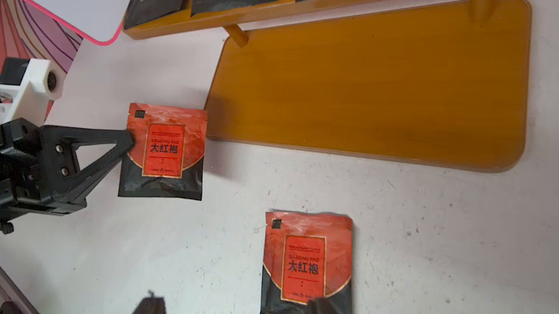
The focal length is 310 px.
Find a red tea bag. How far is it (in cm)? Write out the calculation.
Position in the image: (306, 265)
Edges: (263, 270), (351, 273)
Size in the image = √((351 - 263)² + (273 - 270)²) = 88 px
Real size ≈ 7.6 cm
Distance = focal length × real size / size in the image = 310 × 7.6 / 88 = 26.8 cm
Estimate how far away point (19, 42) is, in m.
0.630
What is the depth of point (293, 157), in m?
0.310
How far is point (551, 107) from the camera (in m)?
0.217
